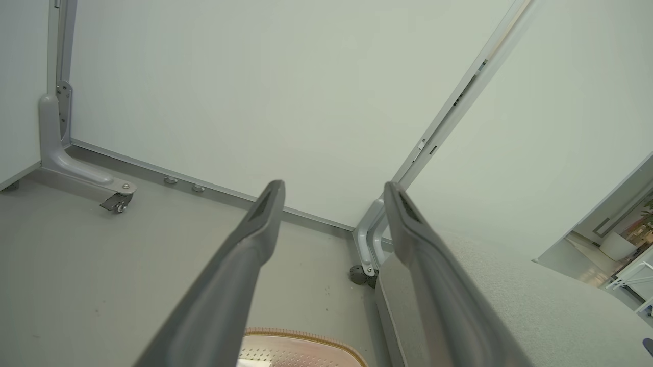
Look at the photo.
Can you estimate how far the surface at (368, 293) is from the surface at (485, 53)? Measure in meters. ~0.818 meters
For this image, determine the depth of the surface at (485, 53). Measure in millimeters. ~703 millimeters
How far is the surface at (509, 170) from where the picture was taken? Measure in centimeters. ~93.4 centimeters
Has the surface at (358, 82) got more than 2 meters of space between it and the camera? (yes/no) no
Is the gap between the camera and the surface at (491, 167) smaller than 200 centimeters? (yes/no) yes
